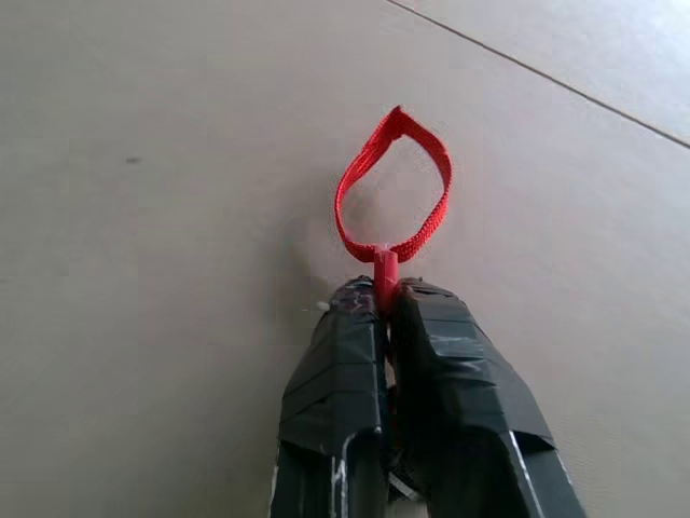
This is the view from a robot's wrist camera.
1. Going by depth from the camera, is the red keychain located at column 390, row 199 the nearer one relative to the surface at column 358, row 278? Yes or no?
no
2. Given the surface at column 511, row 380 and the surface at column 483, row 246, return the one closer to the camera.
the surface at column 511, row 380
3. Depth of the surface at column 532, row 210 from the viewer?
132 millimeters
4. what's the real distance the surface at column 532, row 210 to the red keychain located at column 390, row 199
45 millimeters
